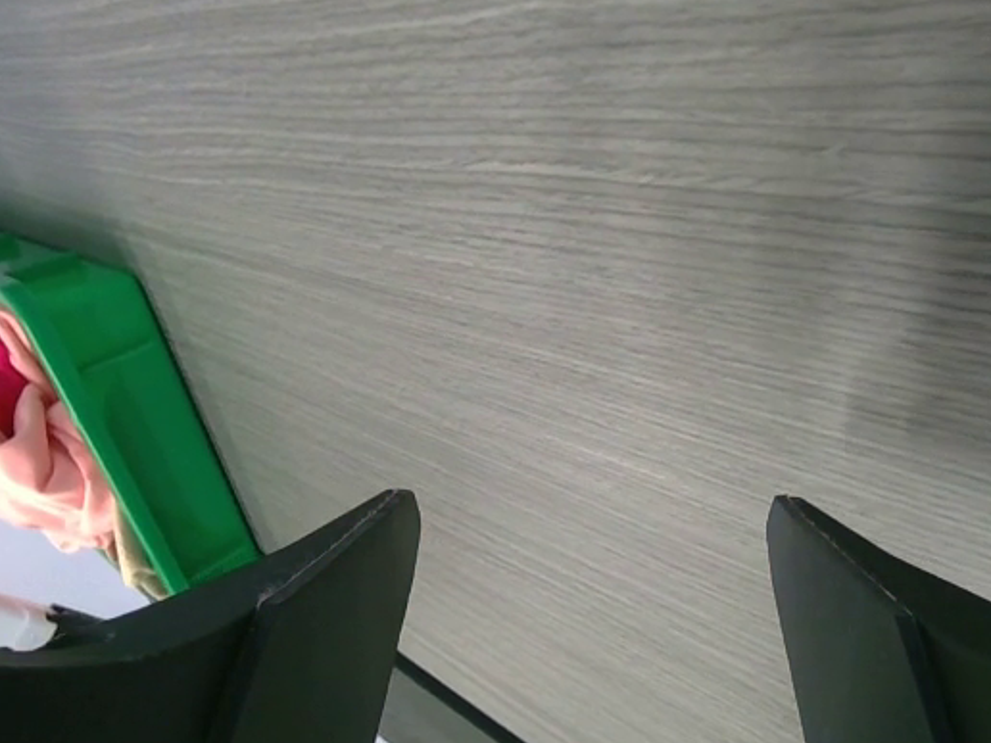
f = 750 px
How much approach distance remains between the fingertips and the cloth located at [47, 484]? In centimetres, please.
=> approx. 15.6 centimetres
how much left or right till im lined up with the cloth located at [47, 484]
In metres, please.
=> left by 0.310 metres
